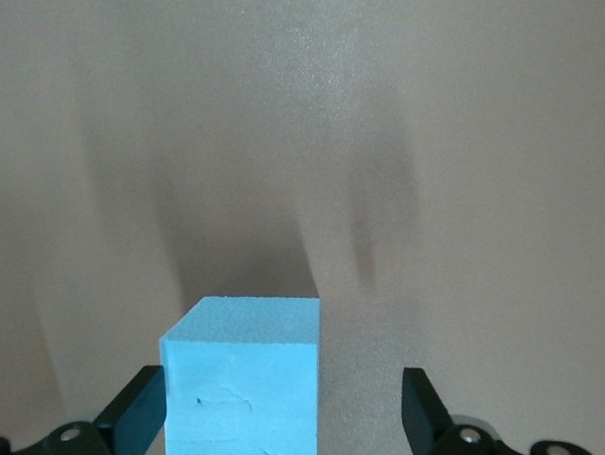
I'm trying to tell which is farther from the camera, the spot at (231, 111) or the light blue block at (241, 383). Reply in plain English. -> My answer is the spot at (231, 111).
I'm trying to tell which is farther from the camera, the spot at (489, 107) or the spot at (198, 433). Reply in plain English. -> My answer is the spot at (489, 107).
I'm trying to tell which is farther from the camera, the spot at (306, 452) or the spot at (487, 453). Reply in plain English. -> My answer is the spot at (306, 452).
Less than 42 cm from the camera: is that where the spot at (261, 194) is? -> Yes.
